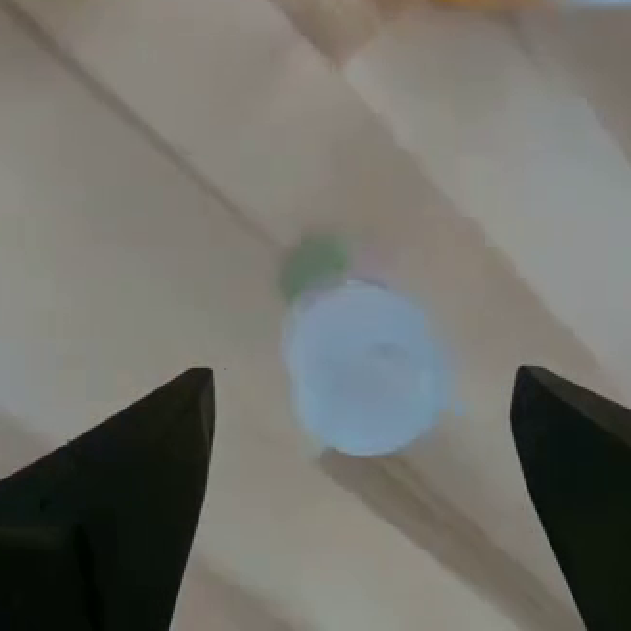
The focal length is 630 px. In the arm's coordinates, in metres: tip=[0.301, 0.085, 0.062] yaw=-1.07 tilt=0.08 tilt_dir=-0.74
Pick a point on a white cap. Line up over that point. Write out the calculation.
White cap: at (359, 363)
Where the gripper would land: (360, 364)
Gap right in the image ≈ 0.000 m
Gap up in the image ≈ 0.000 m
Image right, in the arm's axes = (cos(yaw), sin(yaw)) = (cos(-1.07), sin(-1.07)) = (0.480, -0.877)
Image up, in the arm's axes = (-sin(yaw), cos(yaw)) = (0.877, 0.480)
Move = gap right × image right + gap up × image up = 0.000 × (0.480, -0.877) + 0.000 × (0.877, 0.480) = (0.000, 0.000) m
Target = tip + move = (0.301, 0.085) + (0.000, 0.000) = (0.301, 0.085) m
Distance to move = √(0.000² + 0.000²) = 0.000 m
Lined up before moving (within 0.02 m)? 0.000 < 0.02, so yes
